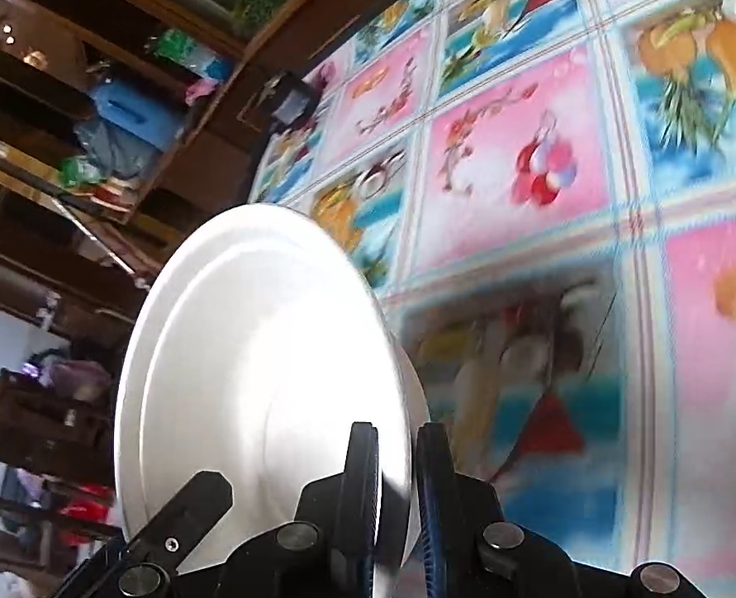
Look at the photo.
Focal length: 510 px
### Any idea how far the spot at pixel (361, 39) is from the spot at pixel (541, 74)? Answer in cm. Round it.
32 cm

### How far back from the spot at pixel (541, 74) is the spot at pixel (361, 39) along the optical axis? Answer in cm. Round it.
26 cm

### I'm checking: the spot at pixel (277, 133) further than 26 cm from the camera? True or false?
True

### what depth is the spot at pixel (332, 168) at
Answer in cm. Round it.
43 cm

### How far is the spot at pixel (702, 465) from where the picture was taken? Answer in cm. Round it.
13 cm

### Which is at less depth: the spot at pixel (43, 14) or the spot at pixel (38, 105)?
The spot at pixel (43, 14)

